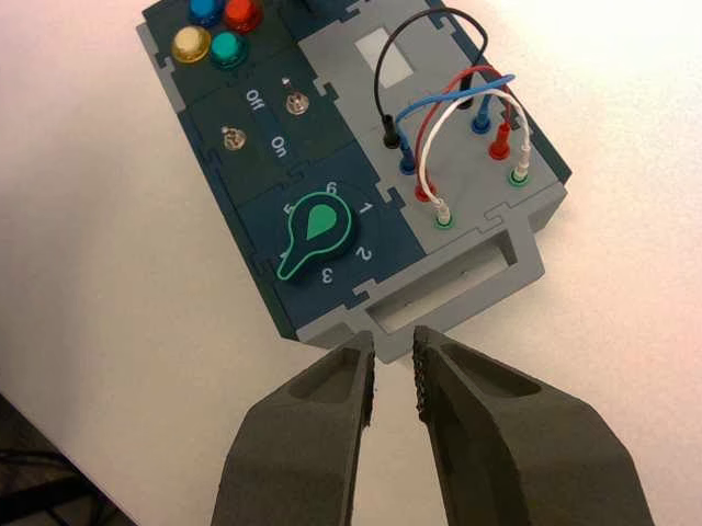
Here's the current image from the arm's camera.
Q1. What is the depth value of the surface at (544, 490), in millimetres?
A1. Close to 68 millimetres.

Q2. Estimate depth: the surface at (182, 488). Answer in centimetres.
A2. Approximately 38.7 centimetres.

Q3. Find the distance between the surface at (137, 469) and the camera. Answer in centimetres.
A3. Depth: 39.9 centimetres.

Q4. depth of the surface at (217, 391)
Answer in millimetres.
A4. The camera is 400 millimetres from the surface at (217, 391).

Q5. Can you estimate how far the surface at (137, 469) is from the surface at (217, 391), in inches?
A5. Just about 3.7 inches.

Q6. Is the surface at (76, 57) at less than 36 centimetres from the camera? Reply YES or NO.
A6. NO

